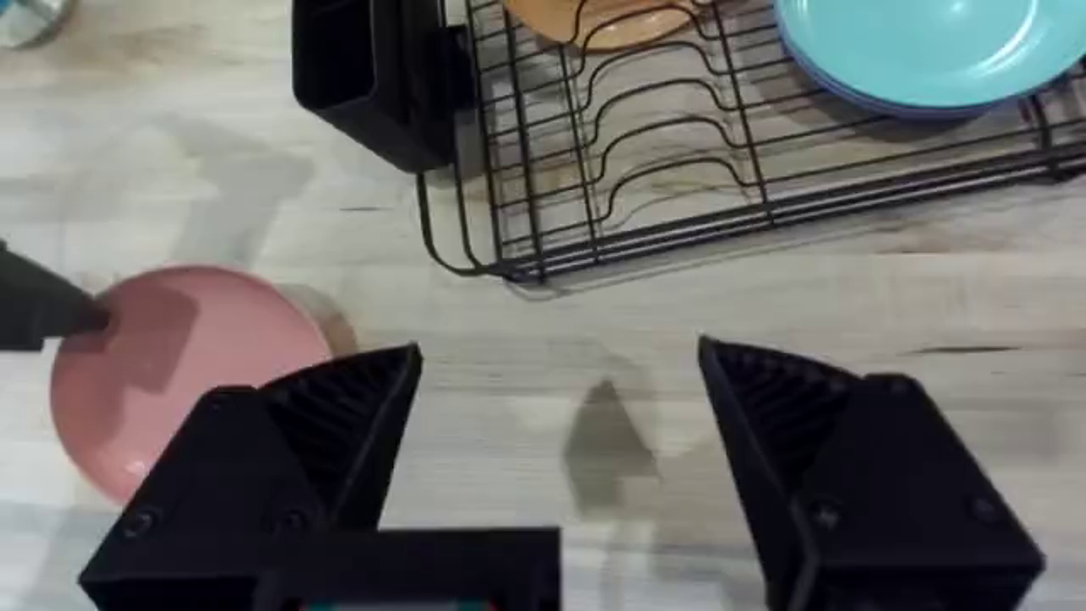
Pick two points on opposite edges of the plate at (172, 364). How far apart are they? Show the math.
True size ≈ 16.8 cm
Opposite edges: (58, 436), (272, 286)
Apparent size = √((272 − 58)² + (436 − 286)²) = 261 px
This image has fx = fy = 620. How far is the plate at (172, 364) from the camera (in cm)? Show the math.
Depth = focal length × true size ÷ apparent size = 620 × 16.8 ÷ 261 = 39.9 cm
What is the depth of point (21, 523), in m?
0.474
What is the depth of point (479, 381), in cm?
41.6
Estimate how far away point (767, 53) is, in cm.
41.9
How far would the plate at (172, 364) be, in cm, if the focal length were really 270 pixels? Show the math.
Depth = focal length × true size ÷ apparent size = 270 × 16.8 ÷ 261 = 17.4 cm
